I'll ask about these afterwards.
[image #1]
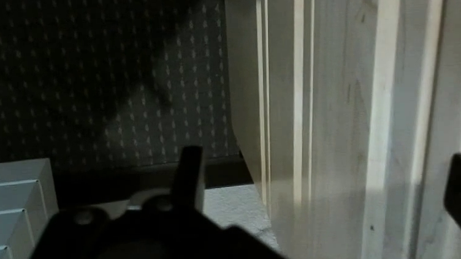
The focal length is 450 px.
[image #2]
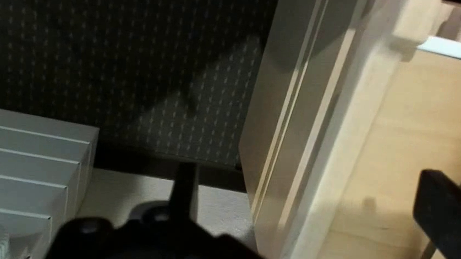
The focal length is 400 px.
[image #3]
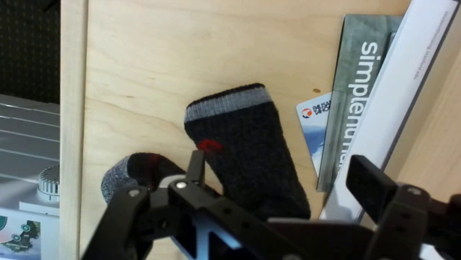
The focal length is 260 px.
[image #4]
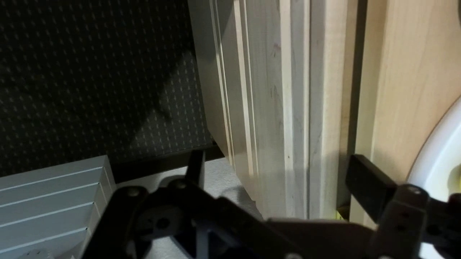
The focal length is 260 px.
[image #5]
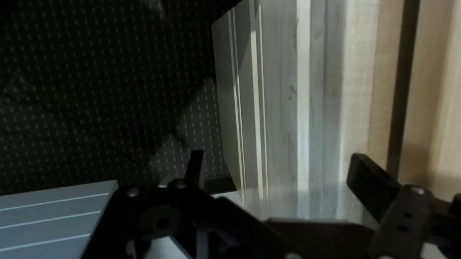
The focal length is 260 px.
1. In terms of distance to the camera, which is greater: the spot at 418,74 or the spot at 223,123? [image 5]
the spot at 223,123
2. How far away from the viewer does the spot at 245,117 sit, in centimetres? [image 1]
roughly 66.3 cm
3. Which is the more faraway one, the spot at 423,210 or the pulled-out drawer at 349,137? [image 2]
the pulled-out drawer at 349,137
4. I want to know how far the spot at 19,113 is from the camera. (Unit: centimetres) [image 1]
roughly 84.5 cm
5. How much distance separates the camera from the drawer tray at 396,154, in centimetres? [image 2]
roughly 25.3 cm
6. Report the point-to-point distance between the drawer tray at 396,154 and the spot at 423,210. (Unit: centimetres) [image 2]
roughly 10.5 cm
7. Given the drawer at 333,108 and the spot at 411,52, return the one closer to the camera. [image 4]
the spot at 411,52
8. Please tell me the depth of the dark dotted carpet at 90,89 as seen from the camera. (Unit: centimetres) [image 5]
roughly 77.9 cm
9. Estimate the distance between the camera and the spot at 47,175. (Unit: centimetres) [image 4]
roughly 65.0 cm
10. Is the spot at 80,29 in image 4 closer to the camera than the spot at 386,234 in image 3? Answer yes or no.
no
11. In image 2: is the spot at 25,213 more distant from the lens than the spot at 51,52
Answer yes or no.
no
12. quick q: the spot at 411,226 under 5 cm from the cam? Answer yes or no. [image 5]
no
